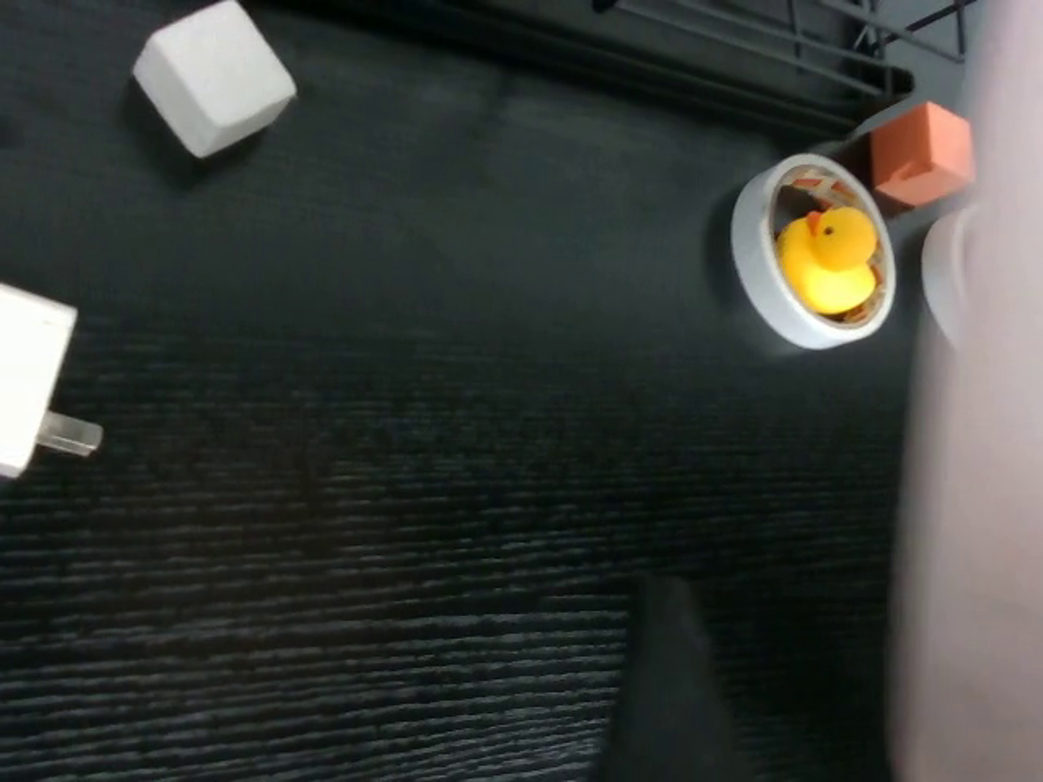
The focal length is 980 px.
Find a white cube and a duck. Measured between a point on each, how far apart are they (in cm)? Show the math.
White cube: pixel (214, 75), depth ≈ 31.9 cm
Duck: pixel (828, 259), depth ≈ 46.3 cm
Offset across the image ≈ 24.6 cm
Depth offset = 46.3 - 31.9 = 14.4 cm
Straight-line distance = √(offset across the image² + depth offset²) = √(24.6² + 14.4²) = 28.5 cm
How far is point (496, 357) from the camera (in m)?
0.382
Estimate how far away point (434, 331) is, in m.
0.370
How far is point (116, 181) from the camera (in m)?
0.321
